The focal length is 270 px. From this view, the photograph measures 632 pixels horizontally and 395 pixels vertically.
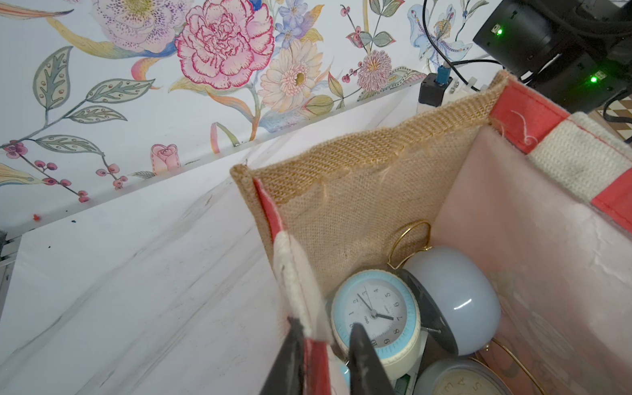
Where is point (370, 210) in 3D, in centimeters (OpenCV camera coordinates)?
(4.2, 0.9, 20.7)

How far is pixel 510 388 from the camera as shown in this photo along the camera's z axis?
232 mm

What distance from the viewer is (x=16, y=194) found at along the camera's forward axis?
1.399 ft

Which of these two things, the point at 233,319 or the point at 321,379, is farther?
the point at 233,319

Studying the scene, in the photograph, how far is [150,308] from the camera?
0.346m

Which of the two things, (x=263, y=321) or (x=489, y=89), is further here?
(x=263, y=321)

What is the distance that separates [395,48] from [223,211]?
0.463 metres

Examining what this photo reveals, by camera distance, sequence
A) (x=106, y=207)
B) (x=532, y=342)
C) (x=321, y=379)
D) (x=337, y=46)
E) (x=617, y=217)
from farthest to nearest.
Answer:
(x=337, y=46) → (x=106, y=207) → (x=532, y=342) → (x=617, y=217) → (x=321, y=379)

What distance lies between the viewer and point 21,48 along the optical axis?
327 millimetres

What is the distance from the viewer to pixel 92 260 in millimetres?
390

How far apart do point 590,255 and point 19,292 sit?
1.932 feet

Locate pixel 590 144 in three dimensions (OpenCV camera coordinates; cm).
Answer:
(14.9, -2.7, 13.9)

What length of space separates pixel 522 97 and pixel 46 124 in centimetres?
54.5

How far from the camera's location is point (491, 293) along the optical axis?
21.4cm

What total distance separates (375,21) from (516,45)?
34.8 cm

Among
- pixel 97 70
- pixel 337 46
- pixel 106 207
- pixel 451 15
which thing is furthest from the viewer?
pixel 451 15

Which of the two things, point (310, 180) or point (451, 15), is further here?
point (451, 15)

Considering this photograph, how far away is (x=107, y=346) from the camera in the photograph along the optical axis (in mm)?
325

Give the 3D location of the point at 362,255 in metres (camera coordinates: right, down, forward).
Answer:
(0.045, 0.051, 0.260)

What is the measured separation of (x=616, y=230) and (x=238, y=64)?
0.471 m

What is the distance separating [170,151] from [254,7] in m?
0.262

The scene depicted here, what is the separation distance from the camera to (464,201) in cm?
22.4

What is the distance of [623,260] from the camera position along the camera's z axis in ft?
0.445
